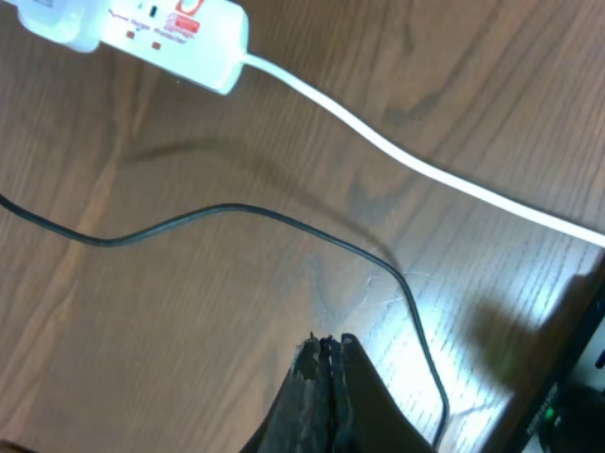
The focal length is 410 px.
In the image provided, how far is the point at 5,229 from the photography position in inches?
14.78

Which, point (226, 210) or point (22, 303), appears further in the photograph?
point (22, 303)

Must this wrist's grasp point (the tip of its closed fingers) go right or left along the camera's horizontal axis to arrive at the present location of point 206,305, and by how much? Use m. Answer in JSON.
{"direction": "left", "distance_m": 0.085}

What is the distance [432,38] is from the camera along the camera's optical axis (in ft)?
0.990

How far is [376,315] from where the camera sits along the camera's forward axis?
330 mm

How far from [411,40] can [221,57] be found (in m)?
0.144

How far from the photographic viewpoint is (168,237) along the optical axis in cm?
35.2

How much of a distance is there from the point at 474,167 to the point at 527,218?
0.177 feet

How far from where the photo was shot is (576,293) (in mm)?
302

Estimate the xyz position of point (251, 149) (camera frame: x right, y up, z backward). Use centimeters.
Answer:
(-4.1, 6.3, -33.3)

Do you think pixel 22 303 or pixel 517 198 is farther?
pixel 22 303

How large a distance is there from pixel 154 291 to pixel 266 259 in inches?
4.10

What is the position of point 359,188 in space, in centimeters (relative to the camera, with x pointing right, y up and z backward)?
(4.6, 3.0, -32.2)

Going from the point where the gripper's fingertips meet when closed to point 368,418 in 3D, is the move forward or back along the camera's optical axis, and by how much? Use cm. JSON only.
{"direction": "back", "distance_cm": 3.2}

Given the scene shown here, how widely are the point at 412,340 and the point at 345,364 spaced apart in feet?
0.874

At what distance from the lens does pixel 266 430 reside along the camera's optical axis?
2.41 inches

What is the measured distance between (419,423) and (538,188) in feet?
0.692

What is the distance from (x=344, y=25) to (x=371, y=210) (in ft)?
0.472

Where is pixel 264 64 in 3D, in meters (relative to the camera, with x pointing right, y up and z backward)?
(-0.029, 0.123, -0.311)

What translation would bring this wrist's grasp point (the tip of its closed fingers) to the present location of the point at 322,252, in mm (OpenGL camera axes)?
(12, 13, -237)

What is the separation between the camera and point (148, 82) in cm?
34.2

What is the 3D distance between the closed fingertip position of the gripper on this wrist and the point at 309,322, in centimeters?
24.9

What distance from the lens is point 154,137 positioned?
345 mm

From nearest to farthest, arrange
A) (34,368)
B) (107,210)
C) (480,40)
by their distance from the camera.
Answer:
1. (480,40)
2. (107,210)
3. (34,368)

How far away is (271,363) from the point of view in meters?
0.348

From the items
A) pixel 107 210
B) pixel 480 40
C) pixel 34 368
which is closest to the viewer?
pixel 480 40

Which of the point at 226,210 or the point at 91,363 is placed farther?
the point at 91,363
